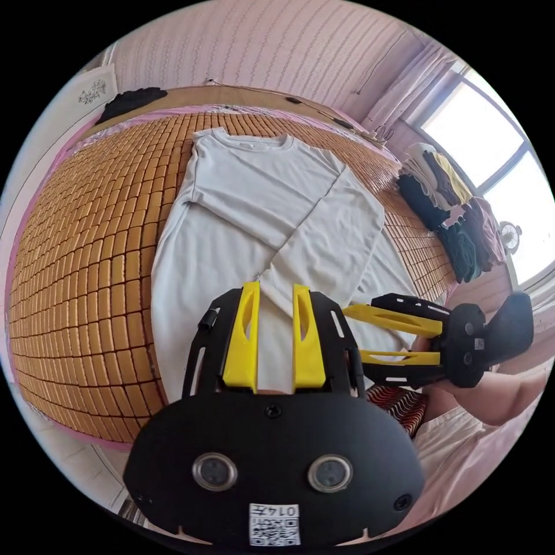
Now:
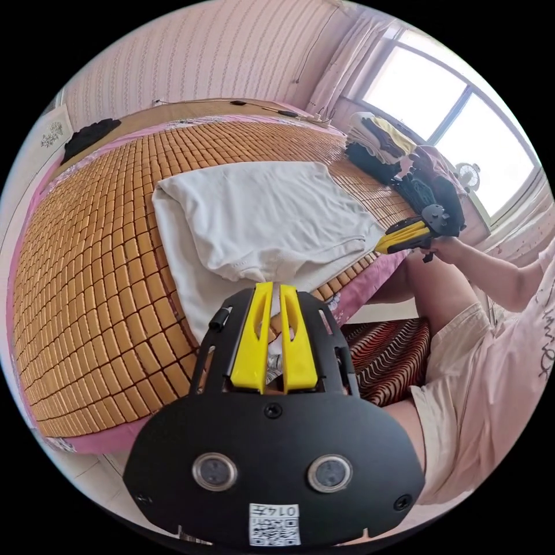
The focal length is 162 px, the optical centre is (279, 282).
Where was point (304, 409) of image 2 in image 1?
on the gripper
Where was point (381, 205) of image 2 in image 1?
[423, 258]
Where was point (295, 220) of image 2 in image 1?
[324, 273]
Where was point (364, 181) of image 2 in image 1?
[411, 223]
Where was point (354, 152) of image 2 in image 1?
[406, 185]
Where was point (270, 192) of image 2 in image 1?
[303, 225]
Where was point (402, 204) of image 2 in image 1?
[442, 257]
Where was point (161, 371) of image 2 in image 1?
[134, 416]
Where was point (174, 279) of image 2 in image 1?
[155, 330]
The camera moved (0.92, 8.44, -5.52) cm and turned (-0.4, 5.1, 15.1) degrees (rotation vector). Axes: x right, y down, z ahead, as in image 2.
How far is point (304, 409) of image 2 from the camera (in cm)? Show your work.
Match in image 1: it moves with the camera, so can't triangulate
Depth ≈ 4.5 cm
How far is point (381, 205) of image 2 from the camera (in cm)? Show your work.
Match in image 1: (423, 258)
Lens distortion: too large to triangulate
Depth ≈ 45.2 cm
